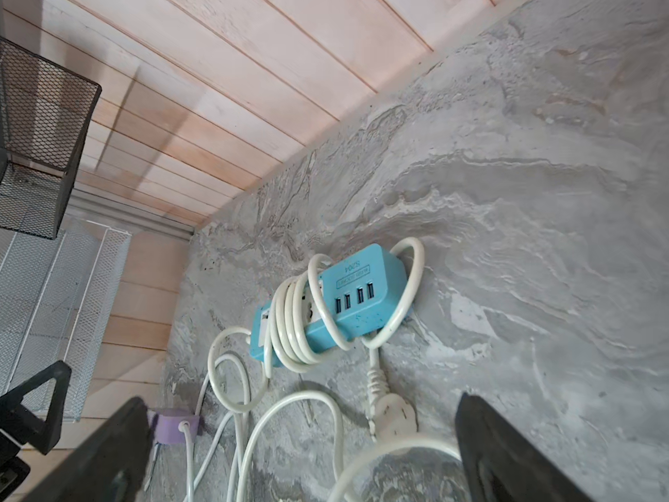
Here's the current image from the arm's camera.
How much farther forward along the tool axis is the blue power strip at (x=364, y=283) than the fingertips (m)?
0.155 m
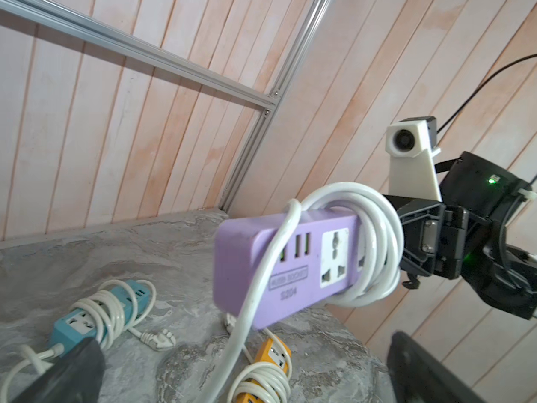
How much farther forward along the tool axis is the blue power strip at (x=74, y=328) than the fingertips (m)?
0.194 m
